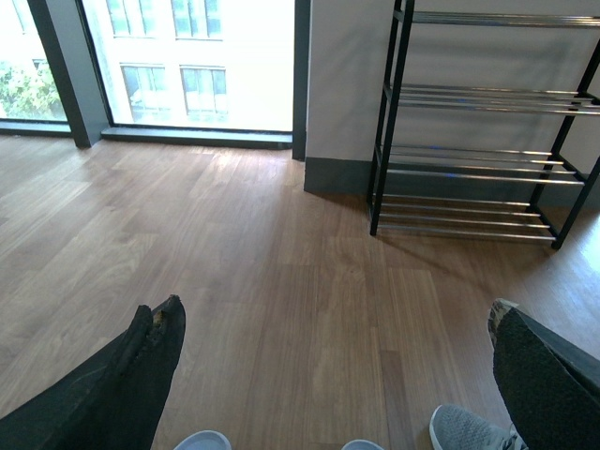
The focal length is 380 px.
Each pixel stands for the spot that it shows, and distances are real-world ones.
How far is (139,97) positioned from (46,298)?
1119 millimetres

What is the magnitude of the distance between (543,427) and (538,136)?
1183mm

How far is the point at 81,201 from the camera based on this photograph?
117.1 centimetres

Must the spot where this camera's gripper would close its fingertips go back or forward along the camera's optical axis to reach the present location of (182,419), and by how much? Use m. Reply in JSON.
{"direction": "forward", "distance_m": 0.483}

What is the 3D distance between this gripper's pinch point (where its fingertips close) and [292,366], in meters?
0.608

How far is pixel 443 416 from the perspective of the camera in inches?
22.13

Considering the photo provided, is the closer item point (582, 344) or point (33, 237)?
point (582, 344)

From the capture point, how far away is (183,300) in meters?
0.791

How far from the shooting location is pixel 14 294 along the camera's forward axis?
806 millimetres

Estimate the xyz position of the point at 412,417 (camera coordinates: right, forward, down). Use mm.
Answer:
(178, 589, 297)

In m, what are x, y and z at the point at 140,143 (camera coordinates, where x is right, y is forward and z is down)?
(-0.689, 1.612, -0.374)

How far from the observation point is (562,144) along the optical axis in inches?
41.39

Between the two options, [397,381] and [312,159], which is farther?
[312,159]

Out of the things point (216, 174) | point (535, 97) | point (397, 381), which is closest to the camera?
point (397, 381)

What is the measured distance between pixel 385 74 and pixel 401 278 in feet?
1.733

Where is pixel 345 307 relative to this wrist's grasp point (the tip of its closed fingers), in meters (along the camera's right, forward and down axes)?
(0.086, 0.675, 0.139)

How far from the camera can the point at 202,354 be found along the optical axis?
2.243ft

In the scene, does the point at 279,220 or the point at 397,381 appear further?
the point at 279,220

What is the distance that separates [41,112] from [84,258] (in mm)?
1194

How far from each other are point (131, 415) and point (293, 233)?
3.070 ft

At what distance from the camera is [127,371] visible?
7.2 centimetres

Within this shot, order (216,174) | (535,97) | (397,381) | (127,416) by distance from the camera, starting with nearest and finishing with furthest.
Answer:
(127,416), (397,381), (535,97), (216,174)

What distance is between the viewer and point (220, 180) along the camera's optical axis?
1.306 metres

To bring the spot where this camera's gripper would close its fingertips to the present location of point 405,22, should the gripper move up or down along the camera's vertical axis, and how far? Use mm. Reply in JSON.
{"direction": "up", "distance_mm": 419}

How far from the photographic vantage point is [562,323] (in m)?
0.738

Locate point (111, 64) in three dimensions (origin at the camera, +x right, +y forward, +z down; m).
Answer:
(-0.794, 1.563, -0.700)

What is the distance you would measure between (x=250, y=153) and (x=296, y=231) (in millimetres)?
621
